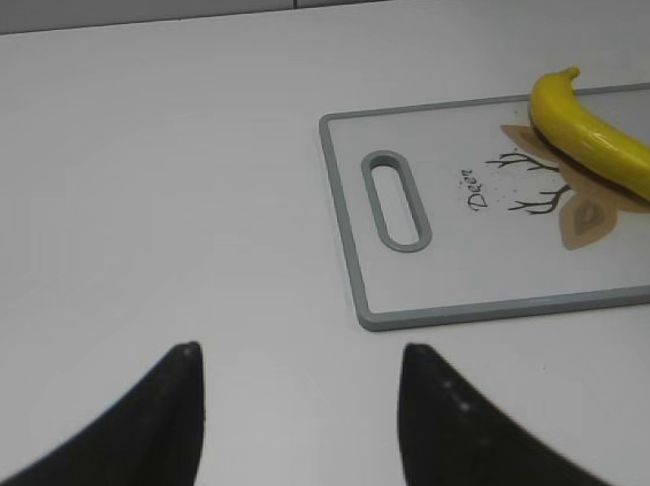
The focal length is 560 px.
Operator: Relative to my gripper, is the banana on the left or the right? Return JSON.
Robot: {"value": "right"}
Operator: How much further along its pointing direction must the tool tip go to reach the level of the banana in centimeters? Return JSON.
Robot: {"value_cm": 32.8}
